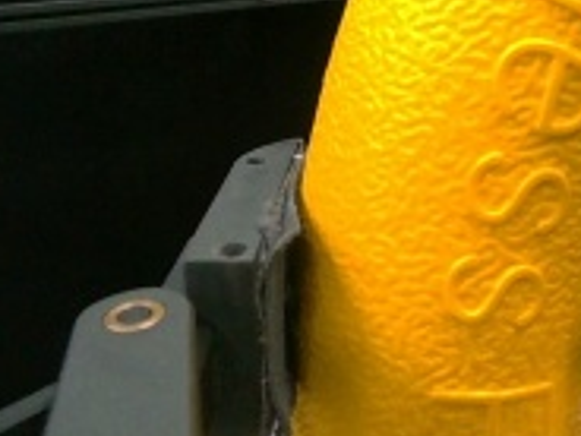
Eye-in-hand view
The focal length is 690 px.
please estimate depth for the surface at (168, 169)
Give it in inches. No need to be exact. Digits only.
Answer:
50
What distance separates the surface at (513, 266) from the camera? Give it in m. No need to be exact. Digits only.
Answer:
0.07
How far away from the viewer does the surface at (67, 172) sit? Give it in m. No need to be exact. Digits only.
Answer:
1.19
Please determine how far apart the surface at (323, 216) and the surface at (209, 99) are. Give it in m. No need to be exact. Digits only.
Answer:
1.21
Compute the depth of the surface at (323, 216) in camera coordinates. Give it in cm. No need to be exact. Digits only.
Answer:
8
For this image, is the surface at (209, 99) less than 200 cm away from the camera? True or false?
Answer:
true
